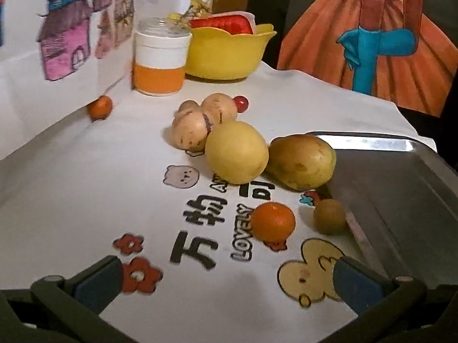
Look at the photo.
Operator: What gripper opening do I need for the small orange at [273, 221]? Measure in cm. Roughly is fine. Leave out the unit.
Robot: 3
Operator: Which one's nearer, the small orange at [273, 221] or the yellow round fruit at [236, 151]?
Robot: small orange
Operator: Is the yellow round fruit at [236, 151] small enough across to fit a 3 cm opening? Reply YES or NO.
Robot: NO
